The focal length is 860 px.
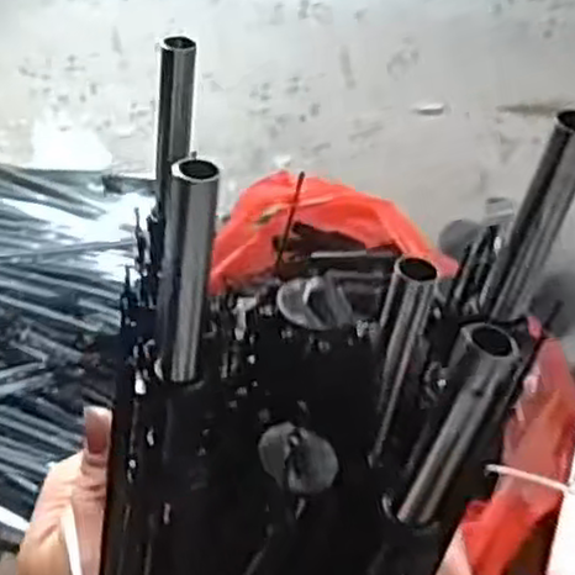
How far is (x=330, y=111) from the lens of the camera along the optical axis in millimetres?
868

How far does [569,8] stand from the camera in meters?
0.82

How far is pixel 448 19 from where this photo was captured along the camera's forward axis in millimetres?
822

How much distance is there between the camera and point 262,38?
82.0 cm

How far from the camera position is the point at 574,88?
86.0 cm

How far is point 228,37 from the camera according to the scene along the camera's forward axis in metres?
0.82

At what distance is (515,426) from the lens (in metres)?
0.61

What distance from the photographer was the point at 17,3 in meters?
0.79
